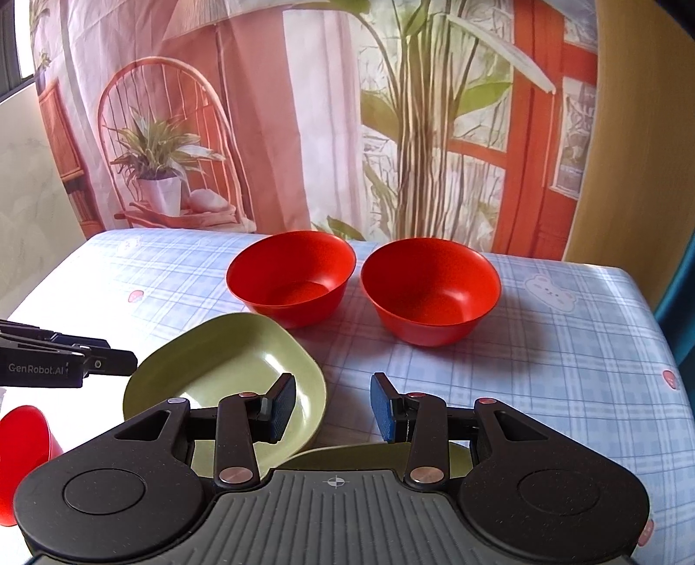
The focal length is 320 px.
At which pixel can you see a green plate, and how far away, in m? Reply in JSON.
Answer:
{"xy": [226, 369], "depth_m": 0.261}

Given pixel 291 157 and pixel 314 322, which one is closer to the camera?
pixel 314 322

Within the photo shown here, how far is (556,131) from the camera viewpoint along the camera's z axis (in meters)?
0.277

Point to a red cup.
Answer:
(21, 447)

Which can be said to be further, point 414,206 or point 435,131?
point 414,206

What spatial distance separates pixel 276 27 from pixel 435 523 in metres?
0.489

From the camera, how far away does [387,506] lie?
48mm

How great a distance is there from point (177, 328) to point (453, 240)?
0.378 m

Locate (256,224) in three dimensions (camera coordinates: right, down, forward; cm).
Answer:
(-13.7, -14.3, 56.7)

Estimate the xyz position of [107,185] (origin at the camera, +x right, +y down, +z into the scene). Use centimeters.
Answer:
(-56.6, -29.7, 64.0)

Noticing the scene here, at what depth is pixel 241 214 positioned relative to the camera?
1.851 ft

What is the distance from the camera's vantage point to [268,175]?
1.602 ft

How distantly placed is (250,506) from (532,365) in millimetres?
262

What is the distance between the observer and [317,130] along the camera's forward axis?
1.339 feet

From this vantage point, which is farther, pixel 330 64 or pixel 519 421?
pixel 330 64

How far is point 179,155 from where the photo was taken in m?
0.505

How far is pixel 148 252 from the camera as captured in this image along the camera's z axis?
0.448m

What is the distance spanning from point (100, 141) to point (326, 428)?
78.1 centimetres

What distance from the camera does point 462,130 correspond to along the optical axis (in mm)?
333
